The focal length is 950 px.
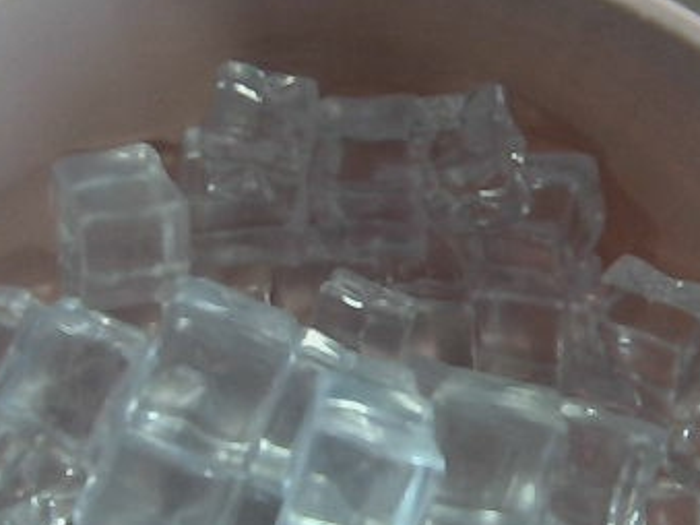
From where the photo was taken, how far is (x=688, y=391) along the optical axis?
0.175 meters

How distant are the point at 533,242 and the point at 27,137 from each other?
0.300 ft

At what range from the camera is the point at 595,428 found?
0.176 meters

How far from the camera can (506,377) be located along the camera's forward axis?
18.4cm

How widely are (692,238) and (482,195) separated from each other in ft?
0.126

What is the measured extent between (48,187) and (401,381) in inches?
2.91

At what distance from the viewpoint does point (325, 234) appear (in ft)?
0.587

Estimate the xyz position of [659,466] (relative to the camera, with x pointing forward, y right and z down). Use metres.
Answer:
(0.176, 0.057, 0.038)

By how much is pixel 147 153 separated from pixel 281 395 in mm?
52

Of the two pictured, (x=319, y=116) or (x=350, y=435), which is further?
(x=319, y=116)

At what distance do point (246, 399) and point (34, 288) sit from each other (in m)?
0.052

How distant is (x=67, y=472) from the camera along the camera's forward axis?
16.5cm

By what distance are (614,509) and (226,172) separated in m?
0.095

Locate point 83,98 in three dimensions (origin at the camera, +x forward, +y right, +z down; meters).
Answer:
(0.158, -0.044, -0.027)

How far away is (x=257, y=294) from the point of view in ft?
0.597

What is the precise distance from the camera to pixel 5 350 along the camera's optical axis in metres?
0.170

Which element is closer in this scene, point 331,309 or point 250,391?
point 250,391

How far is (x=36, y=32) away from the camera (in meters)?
0.129

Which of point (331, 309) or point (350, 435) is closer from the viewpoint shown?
point (350, 435)

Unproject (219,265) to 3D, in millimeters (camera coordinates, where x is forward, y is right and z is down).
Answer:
(180, -24, 1)

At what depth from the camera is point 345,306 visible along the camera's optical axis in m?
0.181
